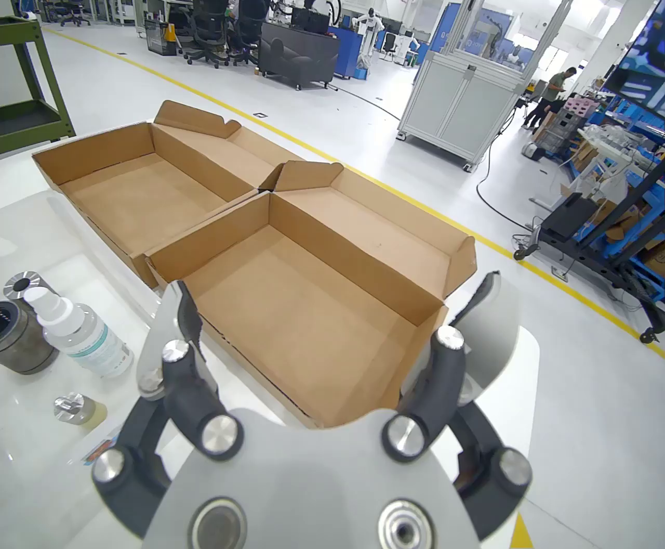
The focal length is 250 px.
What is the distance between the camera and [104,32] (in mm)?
3508

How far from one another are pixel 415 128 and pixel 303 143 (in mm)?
1129

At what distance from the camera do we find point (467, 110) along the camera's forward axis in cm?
202.4

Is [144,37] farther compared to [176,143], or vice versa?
[144,37]

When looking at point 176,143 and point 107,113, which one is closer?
point 176,143

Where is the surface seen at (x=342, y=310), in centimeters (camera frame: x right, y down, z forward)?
(2.9, 6.7, 37.0)

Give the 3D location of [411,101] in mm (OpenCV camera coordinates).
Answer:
(824, -1509, 2212)

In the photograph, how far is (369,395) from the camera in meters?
0.301

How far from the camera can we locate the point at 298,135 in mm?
2162

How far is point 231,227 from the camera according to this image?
382 mm

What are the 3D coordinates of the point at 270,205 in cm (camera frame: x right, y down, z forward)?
(-8.9, -10.2, 42.7)

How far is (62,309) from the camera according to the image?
18.8 centimetres

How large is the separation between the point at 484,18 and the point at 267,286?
2865 mm

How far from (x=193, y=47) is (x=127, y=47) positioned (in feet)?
2.846

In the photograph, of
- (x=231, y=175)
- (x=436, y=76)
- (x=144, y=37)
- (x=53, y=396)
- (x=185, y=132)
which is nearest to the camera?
(x=53, y=396)

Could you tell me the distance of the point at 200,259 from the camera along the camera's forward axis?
362 millimetres

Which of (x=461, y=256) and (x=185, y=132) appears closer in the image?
(x=461, y=256)

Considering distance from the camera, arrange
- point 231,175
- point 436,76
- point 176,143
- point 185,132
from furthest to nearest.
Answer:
point 436,76, point 185,132, point 176,143, point 231,175

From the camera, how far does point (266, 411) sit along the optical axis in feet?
0.882

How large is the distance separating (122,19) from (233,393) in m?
6.242

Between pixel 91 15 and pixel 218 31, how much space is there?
271.5 centimetres

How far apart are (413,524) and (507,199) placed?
2.722 m

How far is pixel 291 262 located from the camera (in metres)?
0.409
